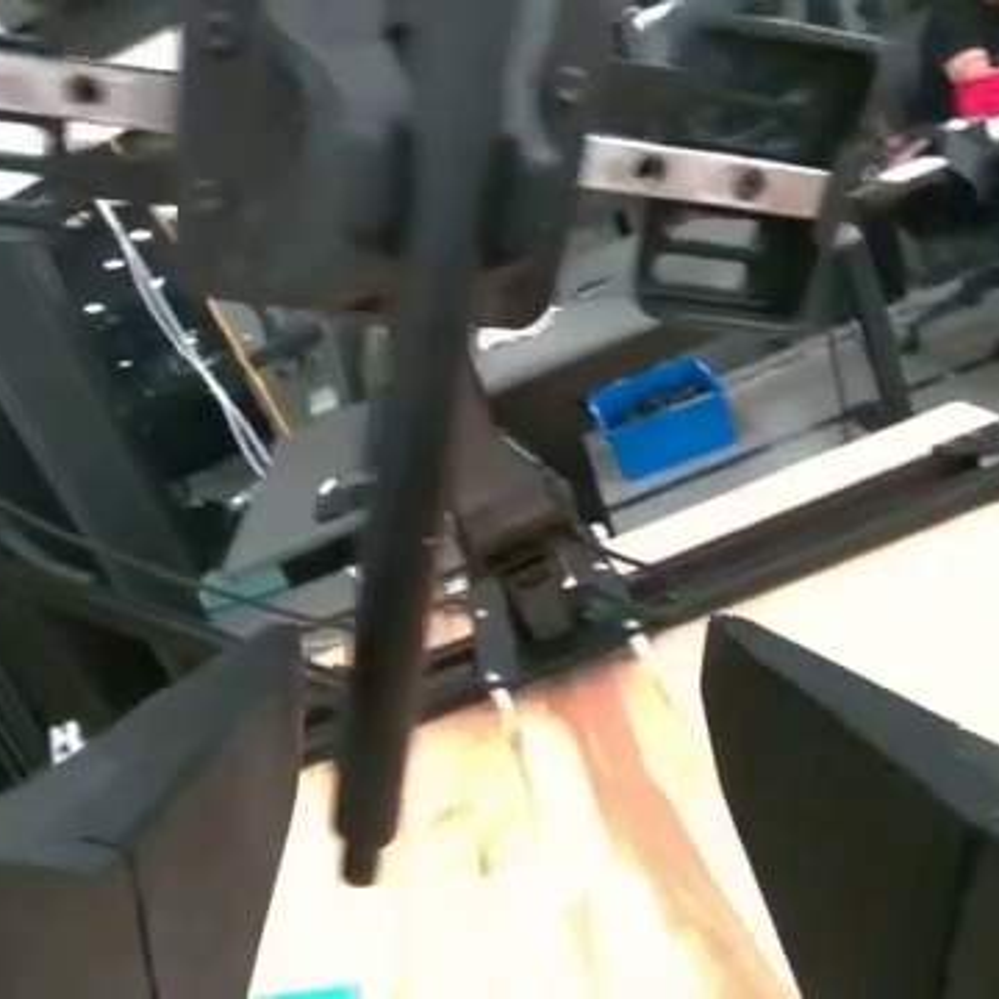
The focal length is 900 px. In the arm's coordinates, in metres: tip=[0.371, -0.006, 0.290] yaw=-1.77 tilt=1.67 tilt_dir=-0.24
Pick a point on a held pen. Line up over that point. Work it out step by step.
Held pen: at (406, 473)
Spot straight below the gripper: (501, 653)
Gap right in the picture ≈ -0.002 m
Gap up in the picture ≈ -0.002 m
Picture right, in the arm's axes = (cos(yaw), sin(yaw)) = (cos(-1.77), sin(-1.77)) = (-0.198, -0.980)
Picture up, in the arm's axes = (-sin(yaw), cos(yaw)) = (0.980, -0.198)
Move = gap right × picture right + gap up × picture up = -0.002 × (-0.198, -0.980) + (-0.002) × (0.980, -0.198) = (-0.002, 0.002) m
Goal = tip + move = (0.371, -0.006) + (-0.002, 0.002) = (0.369, -0.004) m
Length of the move = √((-0.002)² + 0.002²) = 0.003 m
Lined up to begin with (within 0.02 m)? 0.003 < 0.02, so yes
